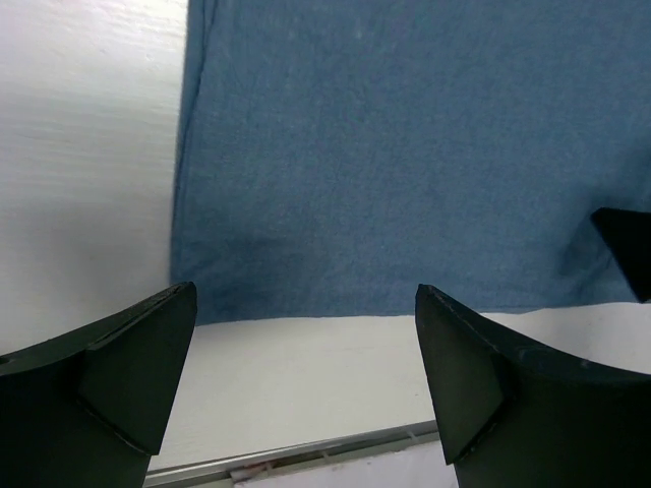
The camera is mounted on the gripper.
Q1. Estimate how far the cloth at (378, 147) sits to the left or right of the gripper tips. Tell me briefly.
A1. Estimate: 4.0 centimetres to the right.

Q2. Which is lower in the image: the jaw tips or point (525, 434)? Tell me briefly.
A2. Point (525, 434) is lower in the image.

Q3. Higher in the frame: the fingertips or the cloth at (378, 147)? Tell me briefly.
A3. The cloth at (378, 147) is higher in the frame.

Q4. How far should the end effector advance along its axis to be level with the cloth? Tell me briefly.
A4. 11.2 centimetres along the approach axis.

